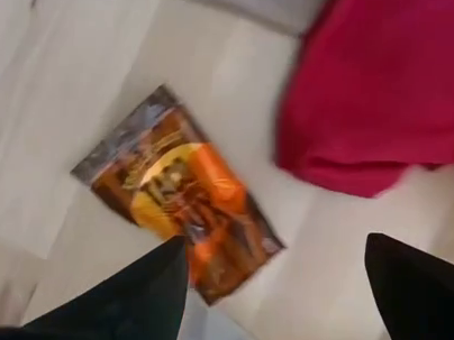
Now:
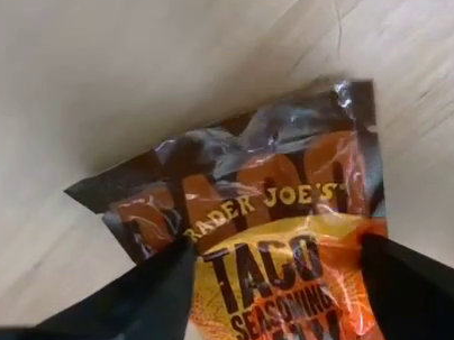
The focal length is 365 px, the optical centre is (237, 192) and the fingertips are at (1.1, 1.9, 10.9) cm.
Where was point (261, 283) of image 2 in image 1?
[170, 190]
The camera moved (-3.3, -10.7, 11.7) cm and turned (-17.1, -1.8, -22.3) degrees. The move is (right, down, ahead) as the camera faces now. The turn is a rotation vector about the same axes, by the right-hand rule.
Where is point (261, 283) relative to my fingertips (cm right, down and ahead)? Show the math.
Match in image 1: (170, 190)
Lens distortion: small
Without the rotation = (170, 190) rotated by (17.1, 1.8, 22.3) degrees = (206, 56)
Shift in y = 56 − 283 = -227 px
Pixels from centre = 56 − 192 = -136 px
Depth = (focal length × move down − pixels from centre × move ahead) ÷ shift = (365 × (-10.7) − (-136) × 11.7) ÷ (-227) = (-3905.5 − (-1591.2)) ÷ (-227) = -2314.3 ÷ (-227) = 10.2 cm
Right of the camera = (x − centre x) × depth ÷ focal length = (261 − 237) × 10.2 ÷ 365 = 0.7 cm
Down from the camera = (y − centre y) × depth ÷ focal length = (283 − 192) × 10.2 ÷ 365 = 2.5 cm
Offset = (right, down, depth) − fingertips = (0.7, 2.5, 10.2) − (1.1, 1.9, 10.9) = (-0.4, 0.6, -0.7) cm
Between the fingers? yes
